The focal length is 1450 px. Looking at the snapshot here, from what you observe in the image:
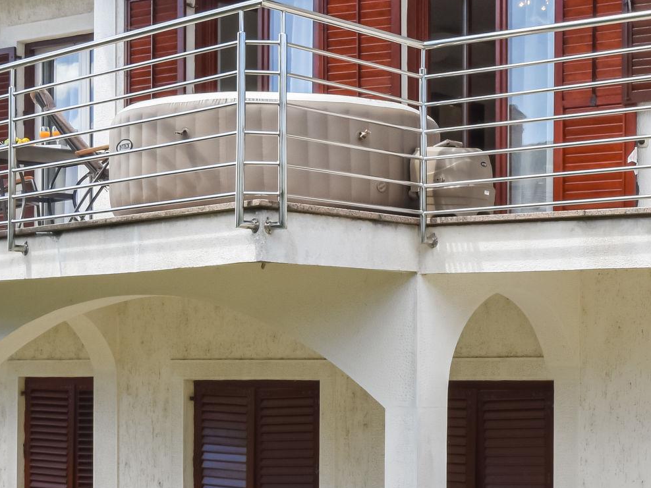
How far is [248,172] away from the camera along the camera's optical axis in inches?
335

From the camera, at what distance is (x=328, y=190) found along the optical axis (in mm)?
8554

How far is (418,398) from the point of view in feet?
26.9

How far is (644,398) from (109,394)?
16.0ft

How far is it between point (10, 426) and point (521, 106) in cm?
653

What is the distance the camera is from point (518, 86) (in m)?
10.3

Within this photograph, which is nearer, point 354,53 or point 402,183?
point 402,183

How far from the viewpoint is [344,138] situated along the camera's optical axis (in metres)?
8.76

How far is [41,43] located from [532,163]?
20.6ft

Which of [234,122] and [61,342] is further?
[61,342]

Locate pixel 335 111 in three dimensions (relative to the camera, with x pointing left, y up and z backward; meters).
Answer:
(-0.06, 0.78, -8.51)

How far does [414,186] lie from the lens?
847 centimetres

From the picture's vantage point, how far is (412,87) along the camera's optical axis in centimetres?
1105

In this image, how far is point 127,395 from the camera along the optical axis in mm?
12328

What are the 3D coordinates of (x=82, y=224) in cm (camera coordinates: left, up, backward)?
(151, 12, -893)

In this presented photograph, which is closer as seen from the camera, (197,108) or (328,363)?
(197,108)

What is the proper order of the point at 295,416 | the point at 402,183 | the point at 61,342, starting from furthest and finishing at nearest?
the point at 61,342 → the point at 295,416 → the point at 402,183

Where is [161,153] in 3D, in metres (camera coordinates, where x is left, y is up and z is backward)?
(1.01, 0.56, -8.86)

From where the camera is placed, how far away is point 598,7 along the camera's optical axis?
973 centimetres

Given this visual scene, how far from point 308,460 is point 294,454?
0.45 feet

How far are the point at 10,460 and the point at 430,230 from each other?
280 inches

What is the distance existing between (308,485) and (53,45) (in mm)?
5652

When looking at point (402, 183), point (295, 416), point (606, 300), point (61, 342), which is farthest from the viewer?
point (61, 342)
